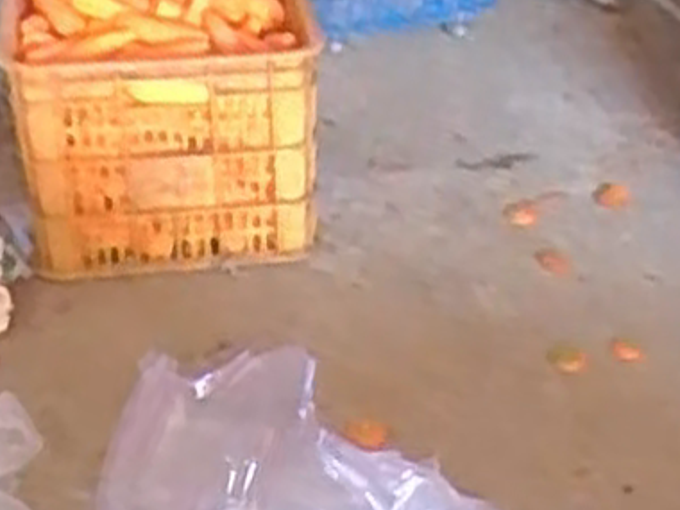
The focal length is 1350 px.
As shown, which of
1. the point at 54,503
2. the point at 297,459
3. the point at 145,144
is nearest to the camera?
the point at 297,459

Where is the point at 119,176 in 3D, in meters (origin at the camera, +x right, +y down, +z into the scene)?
(-0.243, -0.086, 1.510)

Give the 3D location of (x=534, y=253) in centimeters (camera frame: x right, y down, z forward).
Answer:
(22.5, -0.2, 155.1)

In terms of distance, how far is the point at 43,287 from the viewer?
62.74 inches

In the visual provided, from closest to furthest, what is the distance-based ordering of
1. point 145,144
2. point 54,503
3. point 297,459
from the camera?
point 297,459, point 54,503, point 145,144

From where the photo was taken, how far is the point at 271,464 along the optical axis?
30.52 inches

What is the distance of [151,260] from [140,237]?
0.048m

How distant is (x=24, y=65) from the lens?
1.509 meters

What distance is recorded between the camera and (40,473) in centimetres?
137.7

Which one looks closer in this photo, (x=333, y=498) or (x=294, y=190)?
(x=333, y=498)

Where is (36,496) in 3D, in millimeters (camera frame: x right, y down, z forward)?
(-302, 241, 1351)

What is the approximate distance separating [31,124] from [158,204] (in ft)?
0.578

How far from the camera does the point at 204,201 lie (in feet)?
5.150

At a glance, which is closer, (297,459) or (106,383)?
(297,459)

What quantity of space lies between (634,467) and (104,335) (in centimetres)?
57.0

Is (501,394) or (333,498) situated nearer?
(333,498)

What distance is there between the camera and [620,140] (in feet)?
5.757

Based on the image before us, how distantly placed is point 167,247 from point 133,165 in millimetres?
122

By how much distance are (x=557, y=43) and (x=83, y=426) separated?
998mm

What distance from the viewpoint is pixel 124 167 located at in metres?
1.500

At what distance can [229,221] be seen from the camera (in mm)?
1581

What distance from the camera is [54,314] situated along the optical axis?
153.6cm

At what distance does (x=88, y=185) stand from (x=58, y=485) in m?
0.363
